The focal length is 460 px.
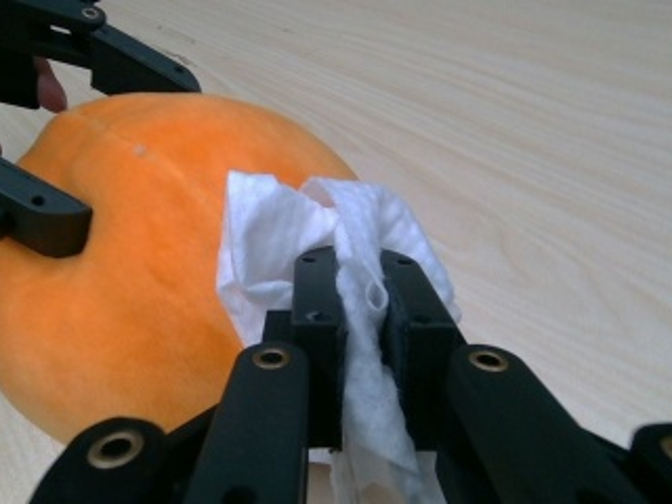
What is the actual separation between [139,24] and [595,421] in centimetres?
45.1

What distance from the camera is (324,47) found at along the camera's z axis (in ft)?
1.14

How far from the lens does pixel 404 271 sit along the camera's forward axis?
0.10 m

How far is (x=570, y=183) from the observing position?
9.12 inches

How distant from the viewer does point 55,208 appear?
10.9 centimetres

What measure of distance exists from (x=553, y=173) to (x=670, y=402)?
119mm

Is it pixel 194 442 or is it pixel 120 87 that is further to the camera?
pixel 120 87

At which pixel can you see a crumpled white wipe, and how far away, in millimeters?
[282,238], 99 millimeters

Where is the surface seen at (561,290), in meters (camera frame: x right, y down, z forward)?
(0.091, 0.016, 0.191)

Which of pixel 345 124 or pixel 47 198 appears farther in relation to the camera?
pixel 345 124

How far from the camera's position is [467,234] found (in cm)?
21.5

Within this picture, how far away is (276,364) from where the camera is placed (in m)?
0.07

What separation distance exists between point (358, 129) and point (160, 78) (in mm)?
141

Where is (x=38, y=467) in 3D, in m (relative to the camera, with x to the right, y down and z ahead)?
(-0.106, 0.077, 0.154)

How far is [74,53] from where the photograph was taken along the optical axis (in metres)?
0.16

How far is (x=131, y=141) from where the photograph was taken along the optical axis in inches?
4.72
